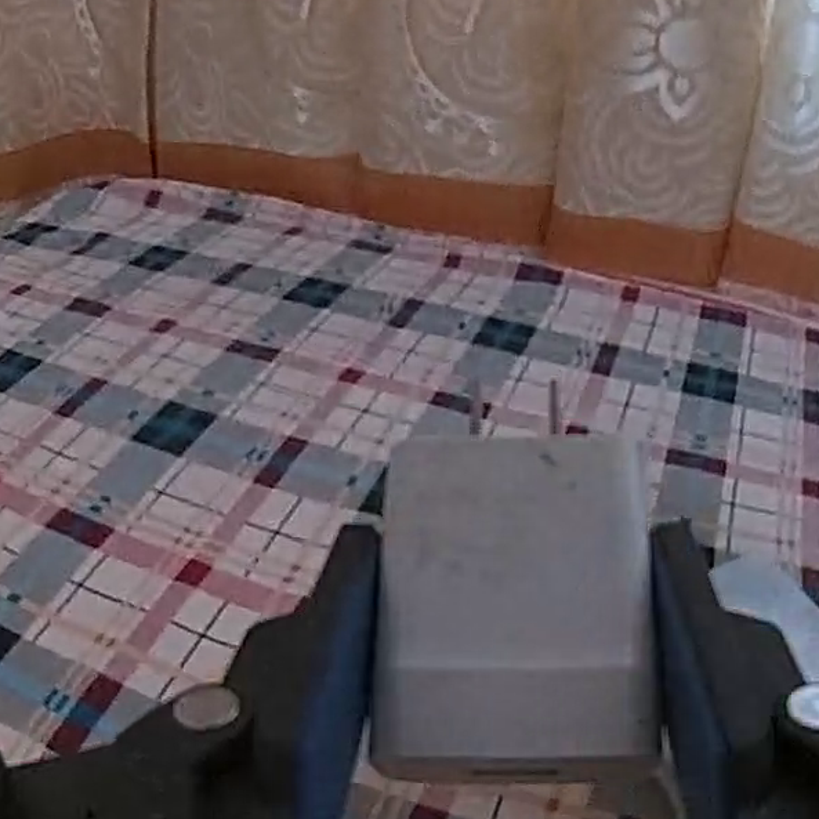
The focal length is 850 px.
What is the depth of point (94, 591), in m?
0.20
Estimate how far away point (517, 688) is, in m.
0.10
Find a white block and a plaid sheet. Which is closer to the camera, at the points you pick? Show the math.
White block: at (511, 608), depth ~ 10.5 cm
Plaid sheet: at (97, 497), depth ~ 23.0 cm
Depths: 10.5 < 23.0
Closer: white block
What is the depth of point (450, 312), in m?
0.35
